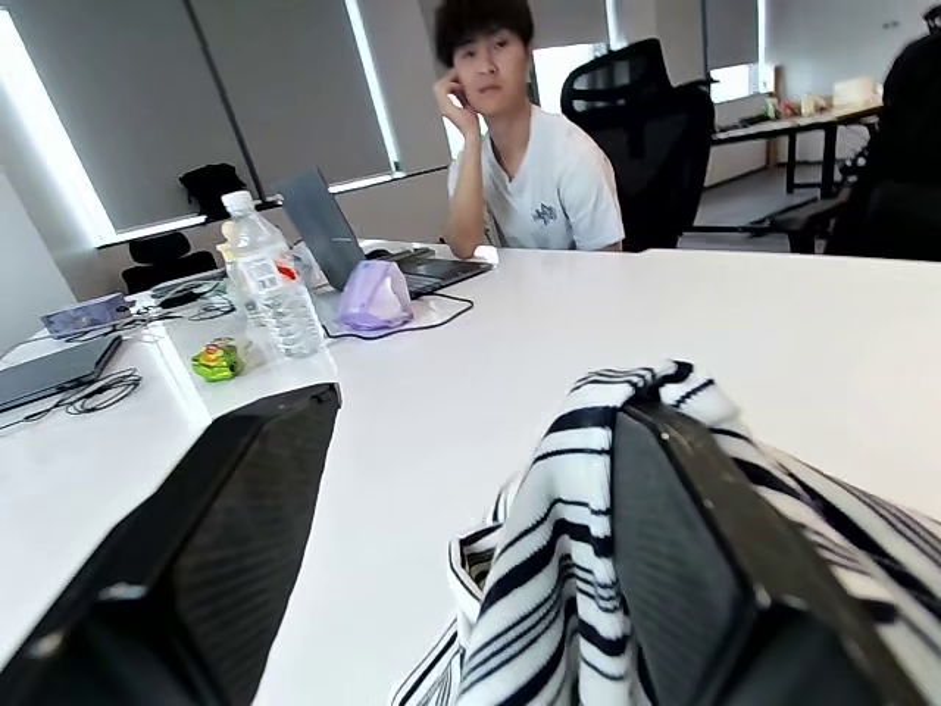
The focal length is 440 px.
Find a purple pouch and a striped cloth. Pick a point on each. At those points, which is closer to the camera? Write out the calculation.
Purple pouch: pixel (374, 302), depth ≈ 63.8 cm
Striped cloth: pixel (550, 544), depth ≈ 9.4 cm
Depths: 9.4 < 63.8
Answer: striped cloth
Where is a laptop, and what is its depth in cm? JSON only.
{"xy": [312, 206], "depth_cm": 81.2}
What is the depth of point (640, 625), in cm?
7.1
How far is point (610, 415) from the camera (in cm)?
8.1
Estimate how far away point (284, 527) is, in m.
0.07
